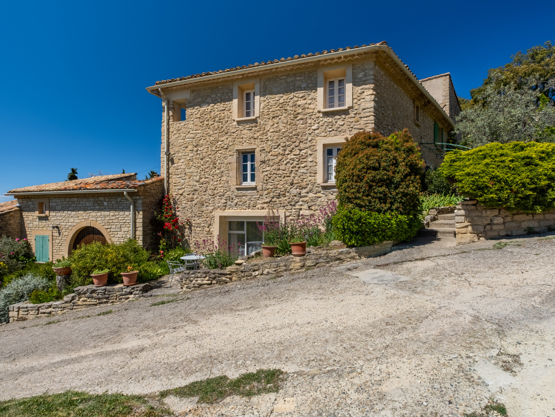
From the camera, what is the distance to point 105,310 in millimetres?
7875

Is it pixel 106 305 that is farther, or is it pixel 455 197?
pixel 455 197

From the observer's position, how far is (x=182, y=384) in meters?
3.54

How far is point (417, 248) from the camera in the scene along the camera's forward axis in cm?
762

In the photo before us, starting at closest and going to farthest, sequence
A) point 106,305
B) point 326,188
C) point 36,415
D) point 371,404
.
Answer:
point 371,404, point 36,415, point 106,305, point 326,188

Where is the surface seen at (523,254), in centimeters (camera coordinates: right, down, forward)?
(506, 93, 617)

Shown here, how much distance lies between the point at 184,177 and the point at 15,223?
856 cm

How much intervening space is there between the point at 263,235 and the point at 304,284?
13.9 feet

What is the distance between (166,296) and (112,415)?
5.11 metres

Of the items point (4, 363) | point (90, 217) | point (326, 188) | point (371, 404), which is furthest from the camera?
point (90, 217)

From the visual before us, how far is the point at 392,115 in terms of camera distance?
35.6 ft

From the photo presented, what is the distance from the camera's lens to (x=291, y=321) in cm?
478

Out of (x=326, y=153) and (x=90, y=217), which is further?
(x=90, y=217)

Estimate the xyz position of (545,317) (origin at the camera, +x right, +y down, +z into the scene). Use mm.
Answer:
(3413, 1384, 3812)

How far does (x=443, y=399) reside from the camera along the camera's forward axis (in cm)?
268

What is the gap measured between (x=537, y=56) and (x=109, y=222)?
79.7 ft

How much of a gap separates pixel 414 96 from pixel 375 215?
323 inches

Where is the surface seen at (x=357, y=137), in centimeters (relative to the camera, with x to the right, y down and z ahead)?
(216, -192, 811)

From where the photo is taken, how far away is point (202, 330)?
5.11 meters

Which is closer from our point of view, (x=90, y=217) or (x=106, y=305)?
(x=106, y=305)

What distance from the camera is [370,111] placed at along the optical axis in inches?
378

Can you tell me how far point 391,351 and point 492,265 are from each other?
12.2 feet

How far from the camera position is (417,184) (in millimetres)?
7471
